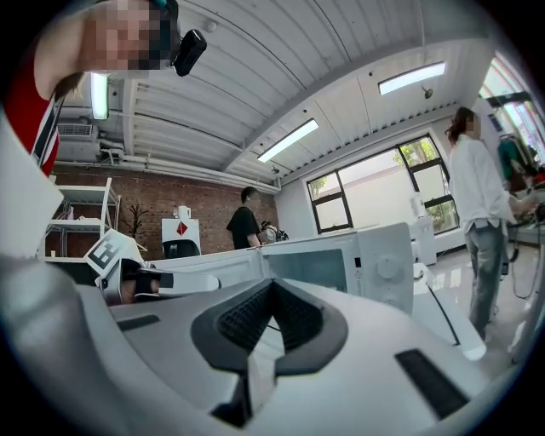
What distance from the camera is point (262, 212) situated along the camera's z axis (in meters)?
3.513

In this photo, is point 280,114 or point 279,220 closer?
point 280,114

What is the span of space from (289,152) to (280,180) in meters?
1.239

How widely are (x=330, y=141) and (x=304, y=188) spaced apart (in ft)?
4.465

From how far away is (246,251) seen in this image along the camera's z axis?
1.309 ft

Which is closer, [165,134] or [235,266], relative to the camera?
[235,266]

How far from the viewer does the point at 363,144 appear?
7.397ft

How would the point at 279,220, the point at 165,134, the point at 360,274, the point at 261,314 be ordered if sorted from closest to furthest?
the point at 261,314 < the point at 360,274 < the point at 165,134 < the point at 279,220

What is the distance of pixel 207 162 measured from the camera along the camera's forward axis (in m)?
2.414

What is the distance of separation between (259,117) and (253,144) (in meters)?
0.441

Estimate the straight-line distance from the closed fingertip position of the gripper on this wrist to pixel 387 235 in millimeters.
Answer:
204

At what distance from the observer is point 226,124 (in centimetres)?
166.5

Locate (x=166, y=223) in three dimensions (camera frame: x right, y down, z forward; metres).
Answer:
(-1.369, 0.087, 1.378)

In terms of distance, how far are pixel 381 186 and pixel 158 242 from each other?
14.597ft

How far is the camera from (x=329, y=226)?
305.7 centimetres

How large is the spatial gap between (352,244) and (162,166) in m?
2.698

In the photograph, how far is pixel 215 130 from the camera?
5.652 ft

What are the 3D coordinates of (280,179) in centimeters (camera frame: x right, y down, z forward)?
(22.5, -113.4, 379.7)

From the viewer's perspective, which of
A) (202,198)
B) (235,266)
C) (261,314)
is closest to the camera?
(261,314)

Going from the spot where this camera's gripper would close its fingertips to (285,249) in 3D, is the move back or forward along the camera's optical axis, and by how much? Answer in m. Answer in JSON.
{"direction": "forward", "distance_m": 0.252}

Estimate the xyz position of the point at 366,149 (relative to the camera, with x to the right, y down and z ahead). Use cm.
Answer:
(206.7, -149.1, 229.3)

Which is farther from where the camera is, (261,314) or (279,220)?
(279,220)

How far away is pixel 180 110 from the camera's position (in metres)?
1.191

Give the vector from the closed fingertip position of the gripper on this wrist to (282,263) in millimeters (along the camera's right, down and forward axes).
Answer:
(44, 138, 400)

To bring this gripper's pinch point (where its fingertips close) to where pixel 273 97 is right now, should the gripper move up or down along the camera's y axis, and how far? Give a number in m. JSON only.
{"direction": "up", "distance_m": 1.649}

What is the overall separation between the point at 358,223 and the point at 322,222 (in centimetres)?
89.4

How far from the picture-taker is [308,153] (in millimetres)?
2759
